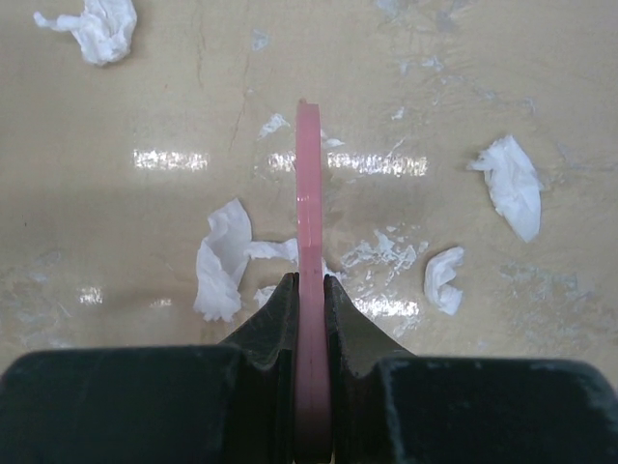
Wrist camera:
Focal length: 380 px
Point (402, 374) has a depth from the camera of 3.7 centimeters.
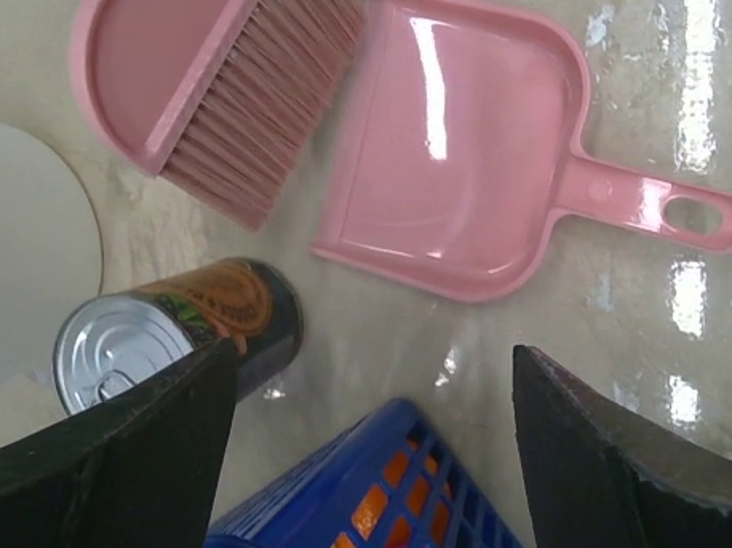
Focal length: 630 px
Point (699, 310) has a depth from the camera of 29.7 centimeters.
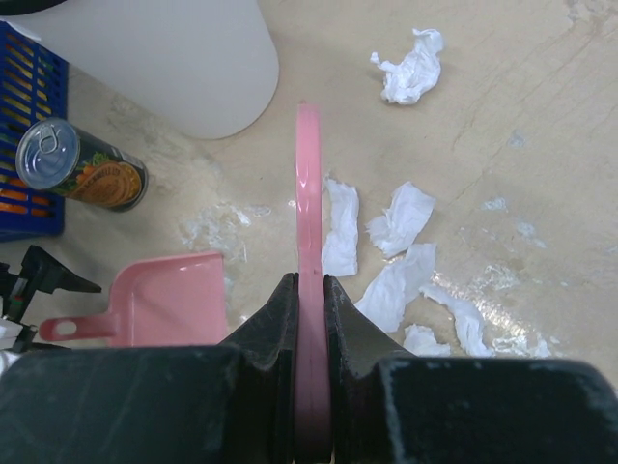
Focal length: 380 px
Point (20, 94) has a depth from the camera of 43.6 centimeters.
